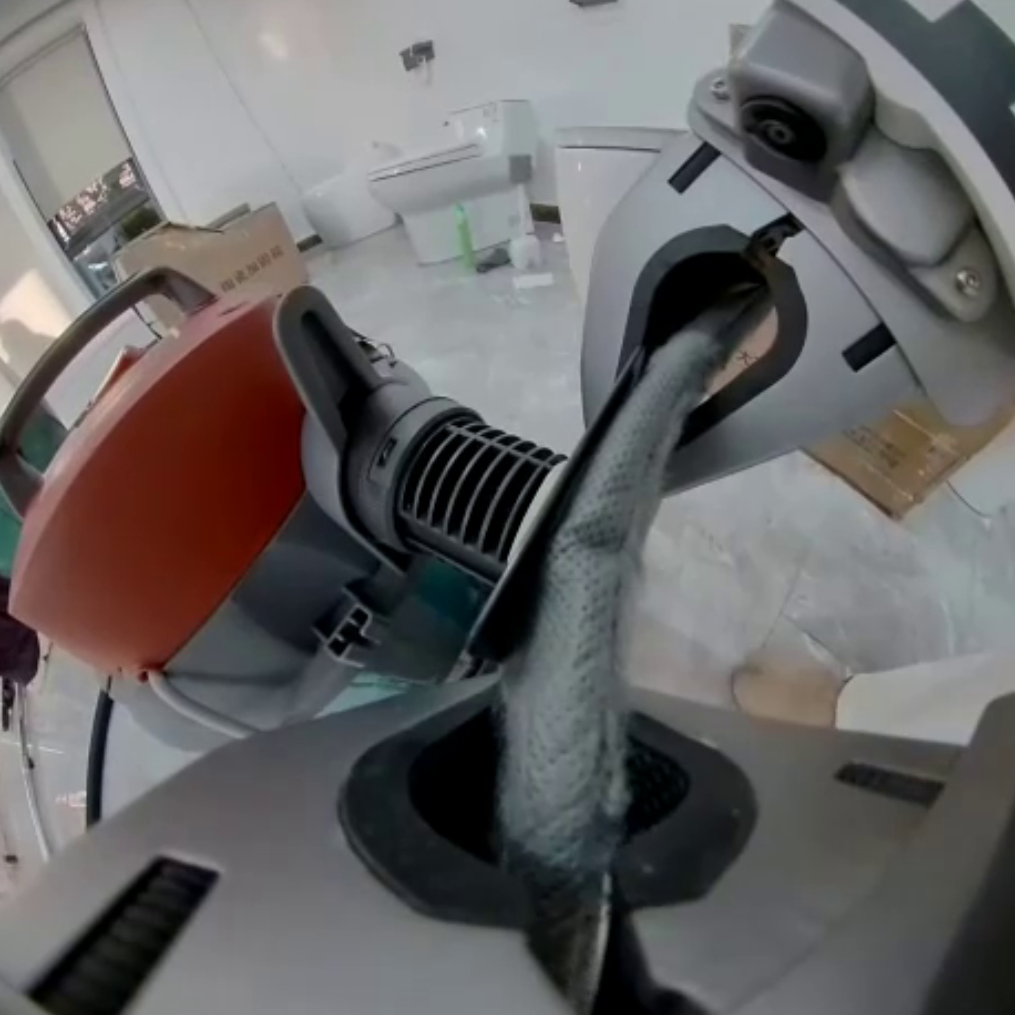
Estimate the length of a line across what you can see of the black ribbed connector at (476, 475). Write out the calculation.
Real size ≈ 4.1 cm
Edges: (433, 553), (501, 431)
Size in pixels = √((501 - 433)² + (553 - 431)²) = 140 px
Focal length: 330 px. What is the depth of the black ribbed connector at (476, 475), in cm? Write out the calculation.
Depth = focal length · real size / size in pixels = 330 · 4.1 / 140 = 9.7 cm
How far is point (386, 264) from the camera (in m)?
1.319
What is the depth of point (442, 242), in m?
1.155
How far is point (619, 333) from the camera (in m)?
0.095
